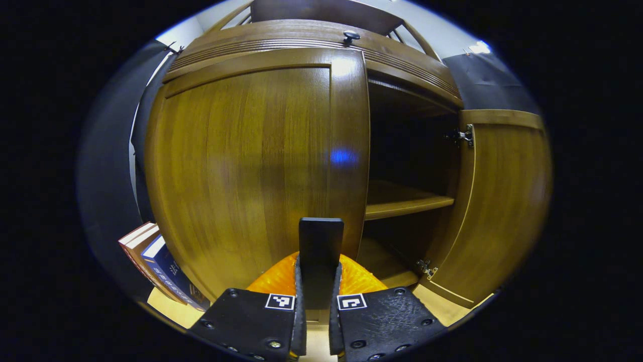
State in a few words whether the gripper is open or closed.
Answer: closed or nearly closed
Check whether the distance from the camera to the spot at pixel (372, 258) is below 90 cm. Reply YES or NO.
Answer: YES
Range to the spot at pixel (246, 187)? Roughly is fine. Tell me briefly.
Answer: Relative to the camera, the spot at pixel (246, 187) sits at a depth of 14 cm.
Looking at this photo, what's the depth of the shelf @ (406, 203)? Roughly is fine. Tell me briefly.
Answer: The shelf @ (406, 203) has a depth from the camera of 23 cm.
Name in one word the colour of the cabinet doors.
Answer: brown
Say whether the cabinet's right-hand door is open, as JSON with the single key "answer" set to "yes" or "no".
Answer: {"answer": "yes"}
